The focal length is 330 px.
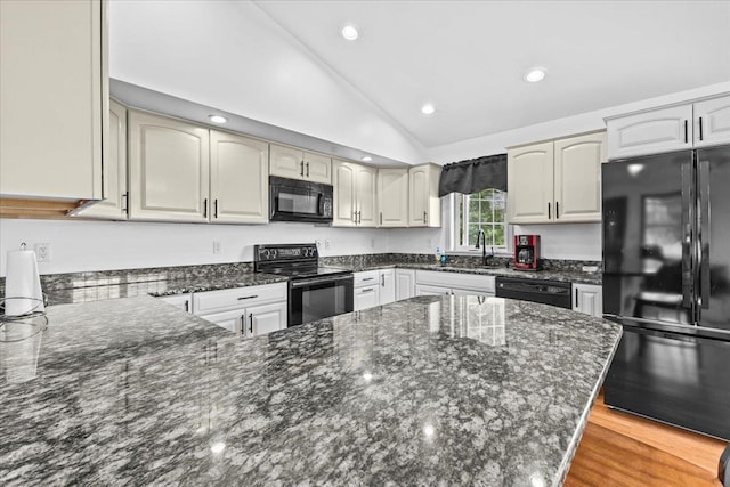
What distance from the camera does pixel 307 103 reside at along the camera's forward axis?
296cm

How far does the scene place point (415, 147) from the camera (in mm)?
4289

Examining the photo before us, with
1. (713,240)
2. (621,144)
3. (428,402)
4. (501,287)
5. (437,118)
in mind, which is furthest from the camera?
(437,118)

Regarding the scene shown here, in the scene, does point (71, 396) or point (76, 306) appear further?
point (76, 306)

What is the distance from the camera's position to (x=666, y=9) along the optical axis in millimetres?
2104

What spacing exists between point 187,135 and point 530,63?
282 centimetres

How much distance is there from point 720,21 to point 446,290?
2789 mm

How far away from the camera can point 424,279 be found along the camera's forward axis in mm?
3762

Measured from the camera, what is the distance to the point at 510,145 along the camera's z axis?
146 inches

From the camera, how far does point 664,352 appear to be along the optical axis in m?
2.19

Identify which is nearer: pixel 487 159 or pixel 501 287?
pixel 501 287

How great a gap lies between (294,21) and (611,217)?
290 cm

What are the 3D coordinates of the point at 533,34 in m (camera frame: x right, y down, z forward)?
(1.26, -1.56, 2.45)

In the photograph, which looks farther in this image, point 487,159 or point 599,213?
point 487,159

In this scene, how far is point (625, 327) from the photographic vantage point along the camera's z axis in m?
2.35

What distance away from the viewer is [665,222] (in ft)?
7.12

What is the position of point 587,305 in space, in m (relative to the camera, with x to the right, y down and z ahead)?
(1.78, 0.49, 2.62)

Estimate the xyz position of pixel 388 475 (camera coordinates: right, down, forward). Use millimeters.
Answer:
(29, 291, 413)

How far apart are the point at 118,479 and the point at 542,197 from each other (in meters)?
3.44

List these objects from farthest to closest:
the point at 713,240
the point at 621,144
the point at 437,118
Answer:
1. the point at 437,118
2. the point at 621,144
3. the point at 713,240

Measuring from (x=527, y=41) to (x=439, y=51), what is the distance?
68cm

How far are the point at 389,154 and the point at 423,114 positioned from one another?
1.89 ft

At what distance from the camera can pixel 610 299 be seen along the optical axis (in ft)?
7.84
